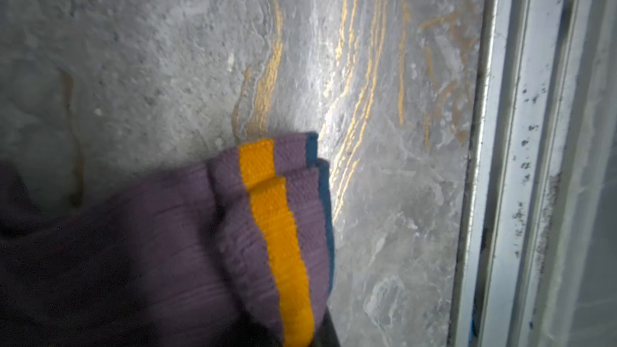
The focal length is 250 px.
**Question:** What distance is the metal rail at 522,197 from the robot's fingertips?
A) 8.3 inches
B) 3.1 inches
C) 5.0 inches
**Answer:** C)

